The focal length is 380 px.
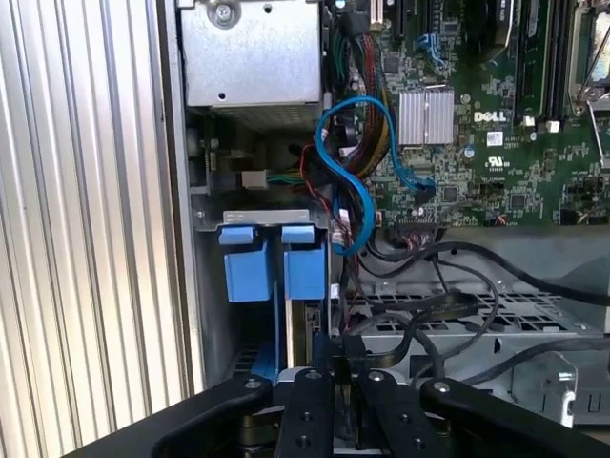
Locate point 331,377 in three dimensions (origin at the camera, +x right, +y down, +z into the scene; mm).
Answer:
(8, 43, 113)

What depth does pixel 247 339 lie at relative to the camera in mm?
312

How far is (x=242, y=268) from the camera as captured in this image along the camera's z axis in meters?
0.20

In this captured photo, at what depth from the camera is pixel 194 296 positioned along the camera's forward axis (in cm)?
18.9

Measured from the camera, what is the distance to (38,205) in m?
0.35

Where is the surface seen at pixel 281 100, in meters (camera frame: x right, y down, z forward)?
(-0.011, -0.061, 0.174)

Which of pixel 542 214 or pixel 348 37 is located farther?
pixel 542 214

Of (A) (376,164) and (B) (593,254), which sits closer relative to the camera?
(A) (376,164)

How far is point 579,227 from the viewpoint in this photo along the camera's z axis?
0.33 m

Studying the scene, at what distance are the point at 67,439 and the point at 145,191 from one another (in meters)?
0.28

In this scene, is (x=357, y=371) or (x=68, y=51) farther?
(x=68, y=51)

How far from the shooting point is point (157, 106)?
340mm

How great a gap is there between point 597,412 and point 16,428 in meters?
0.54

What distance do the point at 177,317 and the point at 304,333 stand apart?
0.21 m

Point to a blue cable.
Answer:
(367,211)

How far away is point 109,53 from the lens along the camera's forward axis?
0.33 meters

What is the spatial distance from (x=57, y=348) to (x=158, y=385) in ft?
0.36

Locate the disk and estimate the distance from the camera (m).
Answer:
(305, 269), 0.195 m

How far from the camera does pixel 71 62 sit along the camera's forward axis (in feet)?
1.09
